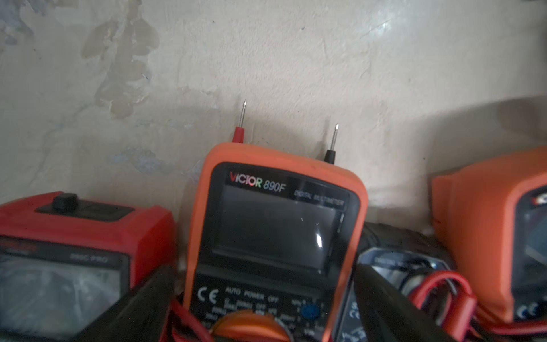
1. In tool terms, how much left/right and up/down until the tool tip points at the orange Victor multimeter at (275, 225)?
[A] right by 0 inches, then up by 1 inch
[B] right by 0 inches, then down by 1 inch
A
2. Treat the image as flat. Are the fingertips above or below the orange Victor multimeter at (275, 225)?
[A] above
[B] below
B
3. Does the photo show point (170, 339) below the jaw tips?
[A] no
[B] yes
B
